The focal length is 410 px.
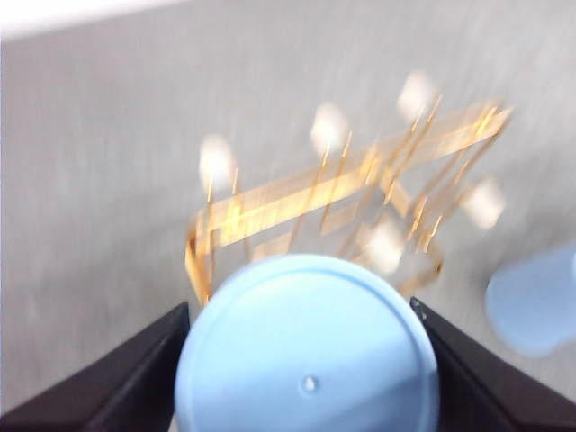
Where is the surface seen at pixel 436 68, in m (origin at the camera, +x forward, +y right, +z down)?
(0.564, 0.188, -0.201)

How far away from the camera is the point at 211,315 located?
8.8 centimetres

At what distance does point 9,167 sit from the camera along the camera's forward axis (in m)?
0.420

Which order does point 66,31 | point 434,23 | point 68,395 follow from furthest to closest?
point 434,23 > point 66,31 > point 68,395

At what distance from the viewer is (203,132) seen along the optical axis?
0.471 m

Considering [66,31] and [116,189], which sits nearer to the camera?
[116,189]

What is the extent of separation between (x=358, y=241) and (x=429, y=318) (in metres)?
0.319

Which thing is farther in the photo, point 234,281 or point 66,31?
point 66,31

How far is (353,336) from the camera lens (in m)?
0.092

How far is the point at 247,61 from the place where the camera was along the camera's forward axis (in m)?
0.530

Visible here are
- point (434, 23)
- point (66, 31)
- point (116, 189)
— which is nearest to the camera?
point (116, 189)

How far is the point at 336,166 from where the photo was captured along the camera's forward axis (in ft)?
1.543

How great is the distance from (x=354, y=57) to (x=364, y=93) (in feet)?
0.211

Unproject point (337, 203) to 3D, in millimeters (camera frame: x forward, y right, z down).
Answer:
(446, 41, -13)

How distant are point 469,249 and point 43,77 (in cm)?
52.0

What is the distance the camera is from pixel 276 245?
0.415 meters

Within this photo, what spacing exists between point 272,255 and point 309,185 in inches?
3.67

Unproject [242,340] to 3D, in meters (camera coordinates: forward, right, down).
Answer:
(0.088, -0.012, 0.027)

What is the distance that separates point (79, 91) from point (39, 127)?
6.3cm

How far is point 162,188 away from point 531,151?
44.6 centimetres

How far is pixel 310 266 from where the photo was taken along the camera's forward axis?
9.2 cm

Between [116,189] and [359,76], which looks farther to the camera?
[359,76]

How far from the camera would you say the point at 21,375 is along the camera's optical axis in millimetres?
335
